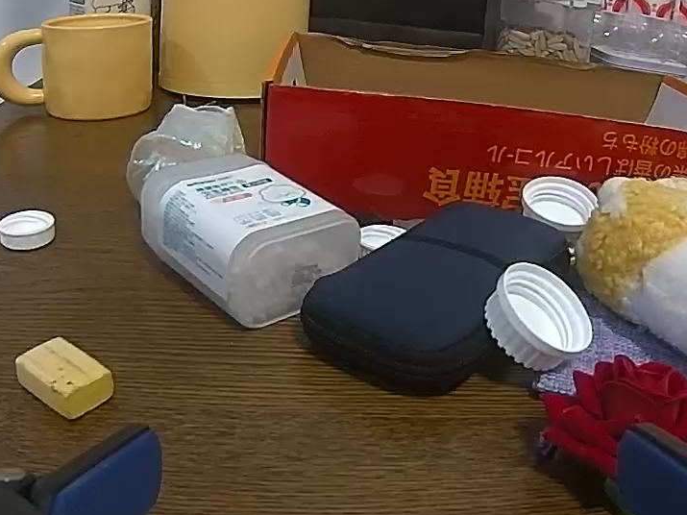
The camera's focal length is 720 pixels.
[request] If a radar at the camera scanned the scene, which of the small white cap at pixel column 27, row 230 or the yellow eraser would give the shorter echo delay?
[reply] the yellow eraser
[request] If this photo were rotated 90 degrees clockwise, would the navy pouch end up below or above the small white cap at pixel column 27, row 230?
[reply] below
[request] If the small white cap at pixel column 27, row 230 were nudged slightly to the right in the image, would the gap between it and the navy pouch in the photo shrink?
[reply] yes
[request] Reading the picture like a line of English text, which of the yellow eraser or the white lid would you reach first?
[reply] the yellow eraser
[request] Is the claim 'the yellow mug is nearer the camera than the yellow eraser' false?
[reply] yes
